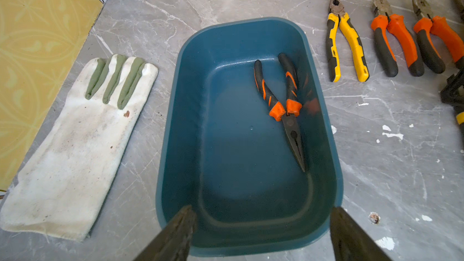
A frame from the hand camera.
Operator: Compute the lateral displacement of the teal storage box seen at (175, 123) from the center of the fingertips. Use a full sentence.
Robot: The horizontal offset in the image from the tool tip to the teal storage box is 3.6 in left.
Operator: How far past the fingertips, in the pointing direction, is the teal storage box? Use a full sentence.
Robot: Along where the gripper points, the separation between its tips and the teal storage box is 4.4 in.
